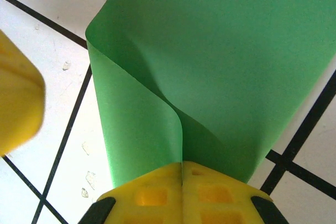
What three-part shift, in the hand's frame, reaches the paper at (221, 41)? Right 1.6cm, up 5.2cm, forward 1.9cm.
